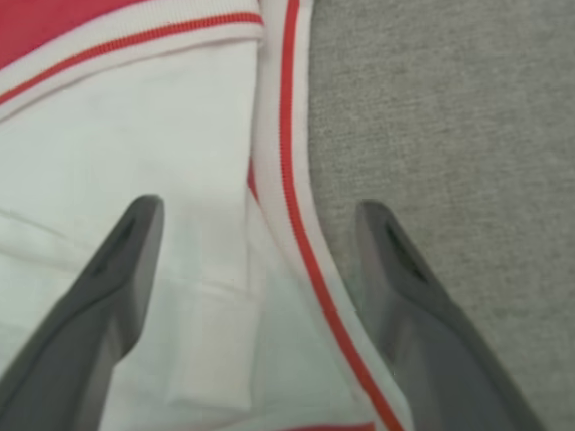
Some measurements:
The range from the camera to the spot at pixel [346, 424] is 115 millimetres.
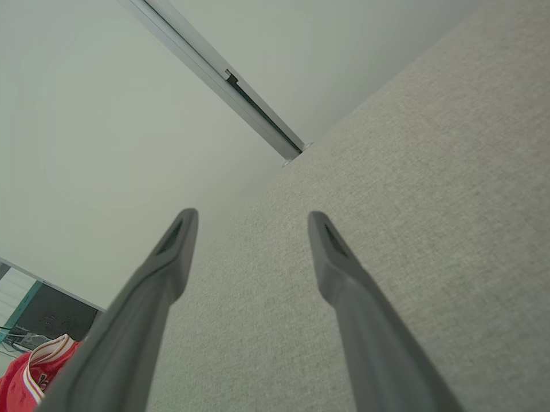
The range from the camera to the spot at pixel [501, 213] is 166 millimetres.
